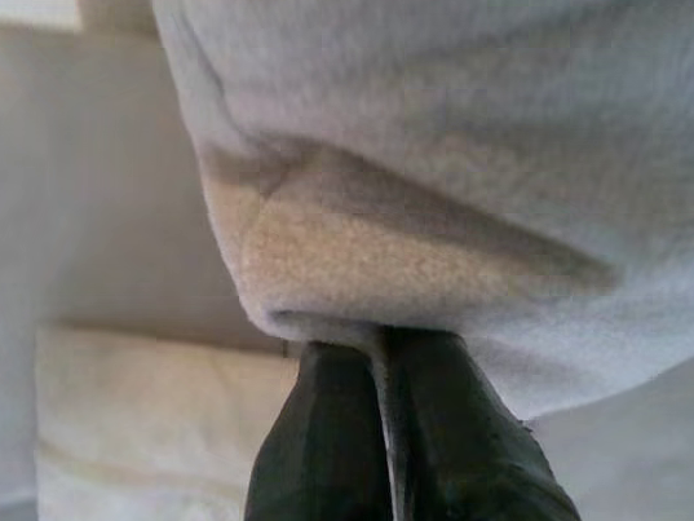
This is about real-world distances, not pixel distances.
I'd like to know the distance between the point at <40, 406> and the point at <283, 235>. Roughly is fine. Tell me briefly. The distance is about 601 mm.
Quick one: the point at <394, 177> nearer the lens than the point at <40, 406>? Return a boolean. true
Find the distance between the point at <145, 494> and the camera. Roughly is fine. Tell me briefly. Maybe 525 mm.
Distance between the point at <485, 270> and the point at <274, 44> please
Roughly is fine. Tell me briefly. Estimated: 38 mm.
